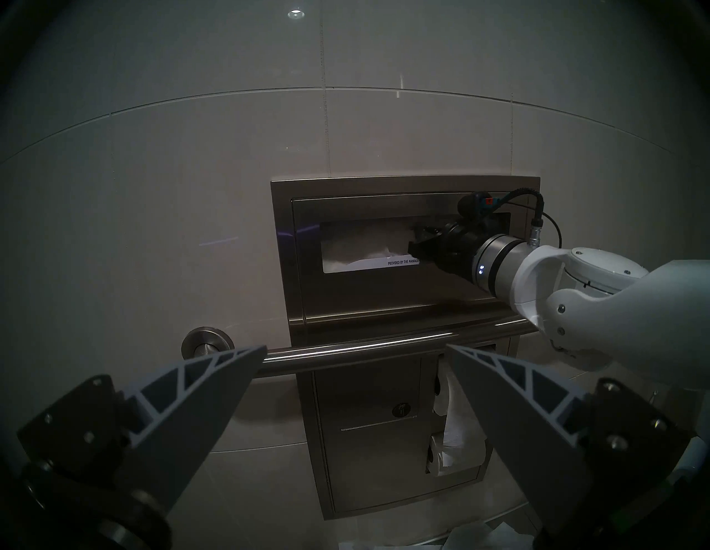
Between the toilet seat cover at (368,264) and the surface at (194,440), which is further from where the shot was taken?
The toilet seat cover at (368,264) is deeper.
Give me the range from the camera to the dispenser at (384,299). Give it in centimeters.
About 44cm.
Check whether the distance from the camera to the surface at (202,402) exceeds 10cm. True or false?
false
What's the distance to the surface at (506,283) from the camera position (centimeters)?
Maybe 27cm.
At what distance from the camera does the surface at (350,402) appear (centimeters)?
I'd estimate 47cm.
